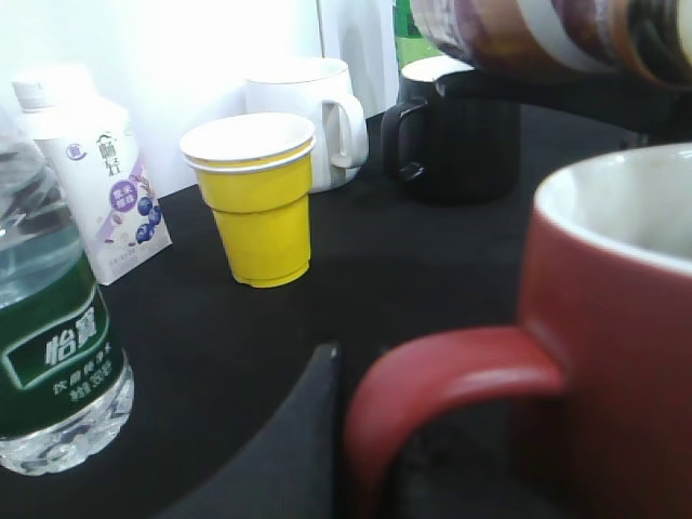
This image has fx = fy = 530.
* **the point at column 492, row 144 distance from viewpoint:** 37 centimetres
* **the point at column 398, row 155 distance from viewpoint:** 37 centimetres
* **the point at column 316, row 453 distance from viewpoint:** 7 centimetres
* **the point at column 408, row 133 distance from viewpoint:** 37 centimetres
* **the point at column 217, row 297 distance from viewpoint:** 30 centimetres
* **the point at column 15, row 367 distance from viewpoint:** 18 centimetres
